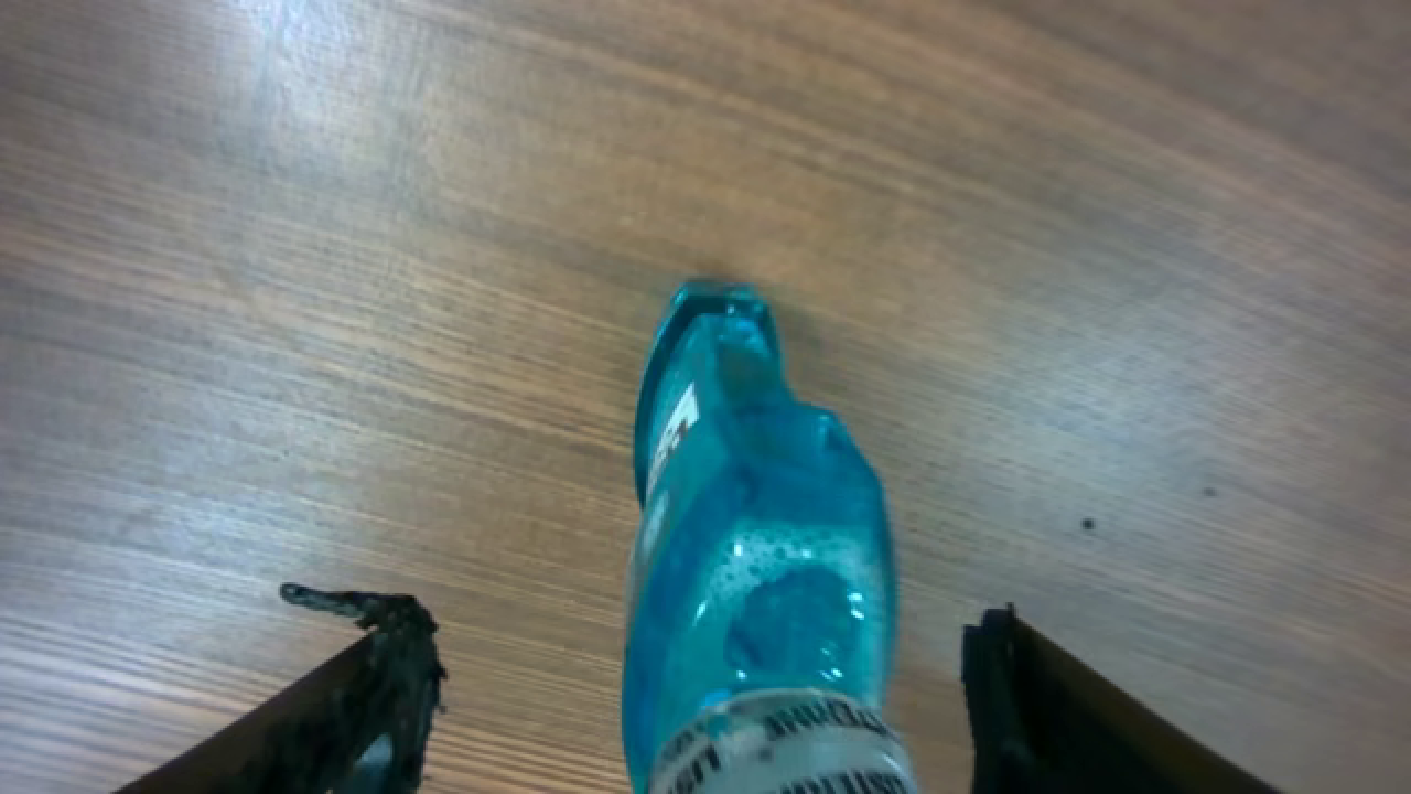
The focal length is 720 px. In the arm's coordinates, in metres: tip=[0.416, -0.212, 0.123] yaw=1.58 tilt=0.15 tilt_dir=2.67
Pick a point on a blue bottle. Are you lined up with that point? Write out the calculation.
Blue bottle: pixel (761, 576)
Going straight down, the gripper lands at: (674, 372)
Error right in the picture ≈ 0.007 m
Error up in the picture ≈ 0.013 m, ignoring height (the point only appears below the landing spot because of the viewpoint)
Picture right, in the arm's axes = (cos(yaw), sin(yaw)) = (cos(1.58), sin(1.58)) = (-0.009, 1.000)
Picture up, in the arm's axes = (-sin(yaw), cos(yaw)) = (-1.000, -0.009)
Move = error right × picture right + error up × picture up = 0.007 × (-0.009, 1.000) + 0.013 × (-1.000, -0.009) = (-0.013, 0.007) m
New position = tip + move = (0.416, -0.212) + (-0.013, 0.007) = (0.403, -0.205) m
Length of the move = √((-0.013)² + 0.007²) = 0.015 m
Lined up (within 0.02 m)? 0.015 < 0.02, so yes
